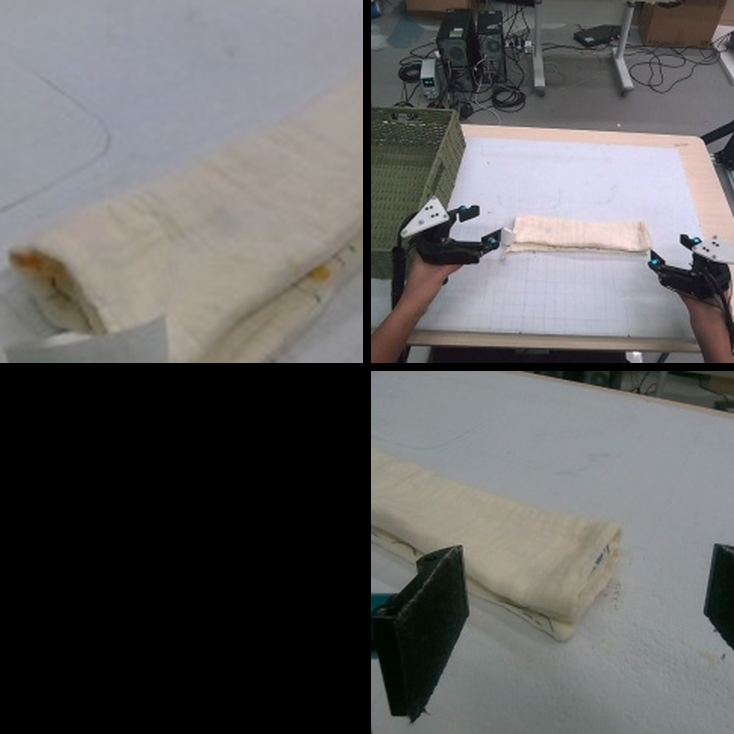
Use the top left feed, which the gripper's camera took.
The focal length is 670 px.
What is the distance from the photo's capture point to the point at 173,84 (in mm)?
358

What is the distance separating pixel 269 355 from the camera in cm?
22.5

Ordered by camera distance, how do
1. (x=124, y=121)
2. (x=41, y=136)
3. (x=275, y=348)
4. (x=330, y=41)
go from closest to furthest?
(x=275, y=348), (x=41, y=136), (x=124, y=121), (x=330, y=41)

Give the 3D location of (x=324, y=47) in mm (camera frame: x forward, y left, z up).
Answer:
(438, -94, 89)

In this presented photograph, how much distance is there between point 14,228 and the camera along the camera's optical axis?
0.25 metres

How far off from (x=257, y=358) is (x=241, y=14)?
11.35 inches

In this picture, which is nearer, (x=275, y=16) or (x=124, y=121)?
(x=124, y=121)

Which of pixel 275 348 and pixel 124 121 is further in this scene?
pixel 124 121

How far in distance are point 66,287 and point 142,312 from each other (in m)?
0.03

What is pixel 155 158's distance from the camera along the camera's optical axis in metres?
0.30

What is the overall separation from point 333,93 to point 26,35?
0.561 ft

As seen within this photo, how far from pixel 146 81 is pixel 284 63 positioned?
3.90 inches

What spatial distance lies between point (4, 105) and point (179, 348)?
0.522 ft

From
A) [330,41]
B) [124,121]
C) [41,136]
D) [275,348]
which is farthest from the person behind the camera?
[330,41]

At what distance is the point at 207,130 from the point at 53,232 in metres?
0.13

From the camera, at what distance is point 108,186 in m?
0.28

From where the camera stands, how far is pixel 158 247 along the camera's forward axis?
23.7 centimetres

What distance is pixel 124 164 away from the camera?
0.963ft

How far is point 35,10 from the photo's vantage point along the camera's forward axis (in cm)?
39.1

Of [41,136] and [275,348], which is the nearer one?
[275,348]

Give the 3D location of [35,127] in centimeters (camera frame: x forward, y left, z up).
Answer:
(30.0, 6.7, 2.5)

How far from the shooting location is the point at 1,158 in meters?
0.28

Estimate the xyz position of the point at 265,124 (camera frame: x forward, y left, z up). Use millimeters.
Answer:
(346, -43, 30)
